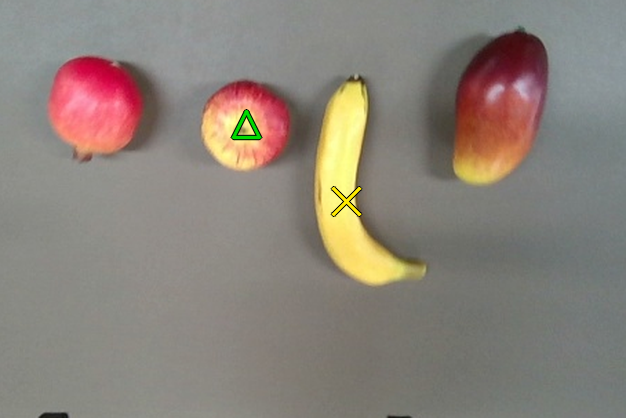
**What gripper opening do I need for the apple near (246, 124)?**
The real-world width of the apple near (246, 124) is close to 69 millimeters.

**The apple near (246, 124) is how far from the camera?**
The camera sees the apple near (246, 124) at a depth of 421 millimeters.

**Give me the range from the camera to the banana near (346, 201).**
The banana near (346, 201) is at a depth of 461 millimeters.

